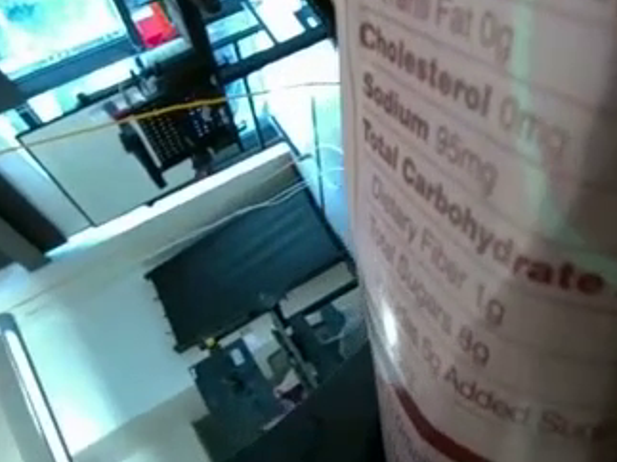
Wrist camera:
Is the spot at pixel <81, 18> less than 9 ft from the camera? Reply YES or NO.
NO
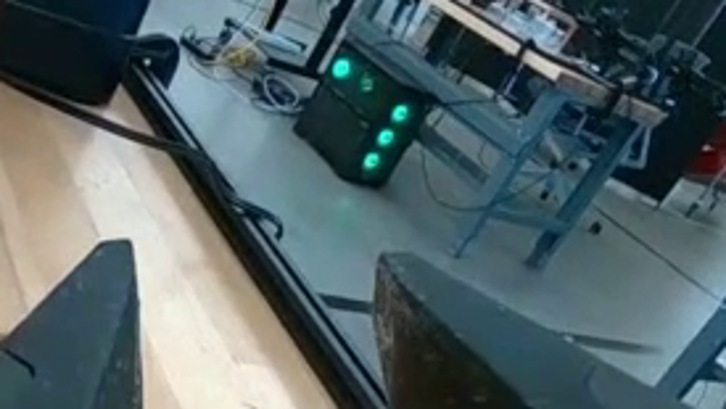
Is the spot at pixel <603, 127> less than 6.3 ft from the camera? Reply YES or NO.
NO
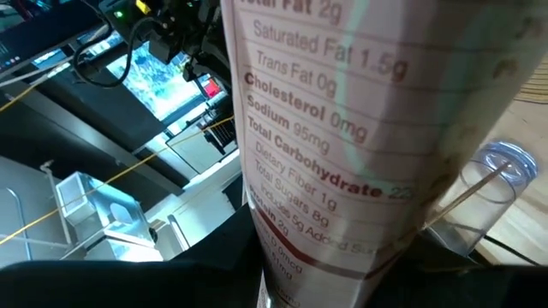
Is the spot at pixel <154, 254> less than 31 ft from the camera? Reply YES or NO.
YES
